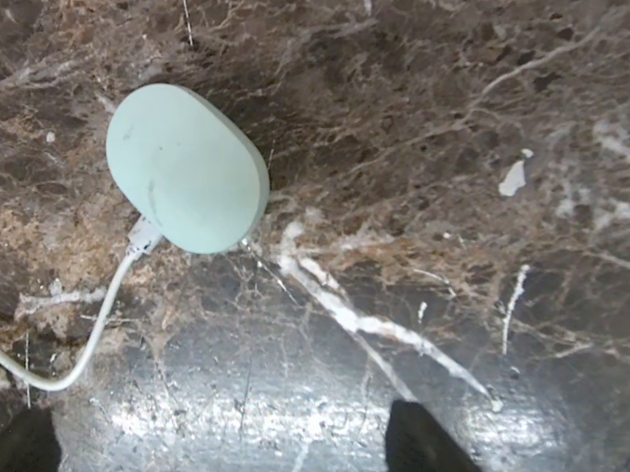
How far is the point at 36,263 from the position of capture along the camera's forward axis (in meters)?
0.191

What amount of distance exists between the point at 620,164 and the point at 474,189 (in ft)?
0.132

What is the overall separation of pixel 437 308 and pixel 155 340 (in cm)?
10.3

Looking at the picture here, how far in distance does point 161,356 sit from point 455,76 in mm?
142

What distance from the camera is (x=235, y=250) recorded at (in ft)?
0.594

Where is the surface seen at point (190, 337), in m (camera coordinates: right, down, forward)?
(-0.049, 0.036, 0.188)

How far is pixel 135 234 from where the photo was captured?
18.4 cm

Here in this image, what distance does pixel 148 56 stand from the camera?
0.173m

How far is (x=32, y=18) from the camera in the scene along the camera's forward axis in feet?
0.573

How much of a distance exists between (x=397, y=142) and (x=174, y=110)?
7.5 cm

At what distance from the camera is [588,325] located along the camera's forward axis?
0.569ft

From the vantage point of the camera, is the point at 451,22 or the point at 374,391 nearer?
the point at 451,22

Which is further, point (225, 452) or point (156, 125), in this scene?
point (225, 452)

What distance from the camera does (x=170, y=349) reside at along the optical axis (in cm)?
19.0

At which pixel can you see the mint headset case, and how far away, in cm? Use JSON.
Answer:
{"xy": [187, 166], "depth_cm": 15.3}

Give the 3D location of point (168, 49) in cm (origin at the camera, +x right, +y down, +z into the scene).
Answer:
(-5.6, -6.6, 17.2)

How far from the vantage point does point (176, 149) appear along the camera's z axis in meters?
0.152

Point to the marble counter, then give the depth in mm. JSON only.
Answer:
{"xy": [580, 23], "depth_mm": 159}

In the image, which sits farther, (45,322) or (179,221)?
(45,322)
